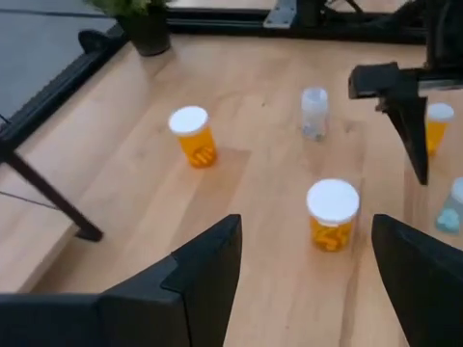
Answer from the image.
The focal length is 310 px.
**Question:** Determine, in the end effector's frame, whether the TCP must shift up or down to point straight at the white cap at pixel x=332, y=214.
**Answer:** down

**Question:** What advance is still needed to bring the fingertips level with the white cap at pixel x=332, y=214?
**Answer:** approx. 138 millimeters

